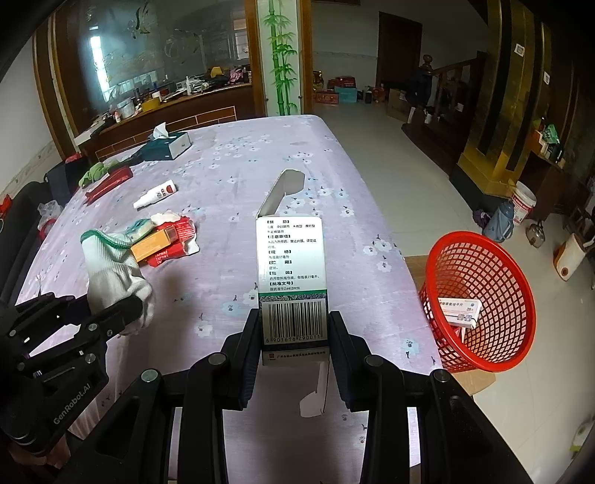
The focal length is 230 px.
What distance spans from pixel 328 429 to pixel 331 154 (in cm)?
49.9

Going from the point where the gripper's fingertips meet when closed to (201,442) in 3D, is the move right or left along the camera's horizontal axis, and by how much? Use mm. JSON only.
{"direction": "left", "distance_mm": 24}

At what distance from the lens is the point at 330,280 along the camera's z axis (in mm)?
268

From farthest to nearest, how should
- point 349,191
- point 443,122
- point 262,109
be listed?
1. point 443,122
2. point 262,109
3. point 349,191

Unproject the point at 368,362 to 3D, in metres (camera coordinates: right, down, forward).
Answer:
(0.027, 0.038, 0.073)

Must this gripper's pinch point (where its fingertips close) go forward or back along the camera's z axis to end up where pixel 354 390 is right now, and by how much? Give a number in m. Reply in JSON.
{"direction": "back", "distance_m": 0.065}

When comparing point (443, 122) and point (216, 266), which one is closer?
point (216, 266)

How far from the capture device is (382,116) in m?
2.937

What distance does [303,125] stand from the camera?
612mm

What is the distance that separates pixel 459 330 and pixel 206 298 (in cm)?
40.3

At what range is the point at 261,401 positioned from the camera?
7.27 inches

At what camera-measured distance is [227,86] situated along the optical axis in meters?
0.869

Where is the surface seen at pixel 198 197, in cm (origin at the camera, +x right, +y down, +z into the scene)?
(-18.0, -11.2, 40.0)

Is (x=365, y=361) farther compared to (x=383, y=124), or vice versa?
(x=383, y=124)

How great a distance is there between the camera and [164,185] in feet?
1.296

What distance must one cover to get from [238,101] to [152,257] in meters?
1.018

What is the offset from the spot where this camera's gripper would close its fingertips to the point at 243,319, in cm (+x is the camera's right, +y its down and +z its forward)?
(-5.7, 3.3, 11.6)

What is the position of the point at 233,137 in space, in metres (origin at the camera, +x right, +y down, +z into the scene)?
(-0.174, -0.347, 0.585)

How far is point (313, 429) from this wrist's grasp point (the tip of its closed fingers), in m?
0.125

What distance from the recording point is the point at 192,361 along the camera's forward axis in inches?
8.36

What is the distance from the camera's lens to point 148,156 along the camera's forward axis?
1.779 ft

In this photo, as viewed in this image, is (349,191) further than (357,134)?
No

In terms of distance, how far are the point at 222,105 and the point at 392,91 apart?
10.327 ft

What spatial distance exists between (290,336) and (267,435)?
0.453 feet

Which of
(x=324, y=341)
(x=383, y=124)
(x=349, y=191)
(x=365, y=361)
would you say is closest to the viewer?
(x=365, y=361)

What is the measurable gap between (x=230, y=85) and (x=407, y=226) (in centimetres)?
136.8

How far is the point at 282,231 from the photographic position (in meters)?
0.115
